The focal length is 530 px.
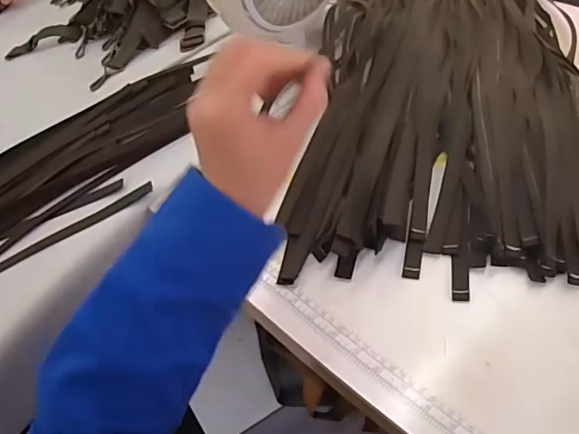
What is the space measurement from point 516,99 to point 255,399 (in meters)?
0.502

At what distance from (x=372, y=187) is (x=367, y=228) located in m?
0.051

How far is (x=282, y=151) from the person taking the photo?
0.305 metres

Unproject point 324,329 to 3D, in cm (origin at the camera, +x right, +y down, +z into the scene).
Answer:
(2.9, 9.5, 44.1)

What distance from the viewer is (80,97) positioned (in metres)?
0.790

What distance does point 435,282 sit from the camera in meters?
0.451

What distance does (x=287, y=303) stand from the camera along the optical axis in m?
0.462

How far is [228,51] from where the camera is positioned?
0.284m

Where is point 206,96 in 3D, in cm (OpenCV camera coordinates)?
(-4.9, -6.7, 28.7)

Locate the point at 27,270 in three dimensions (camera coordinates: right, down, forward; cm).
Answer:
(-38.2, 5.6, 68.4)

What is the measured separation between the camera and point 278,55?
286 millimetres

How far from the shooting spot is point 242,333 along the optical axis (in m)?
0.733

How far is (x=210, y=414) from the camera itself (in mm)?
674

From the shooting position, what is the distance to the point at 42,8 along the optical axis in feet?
3.909
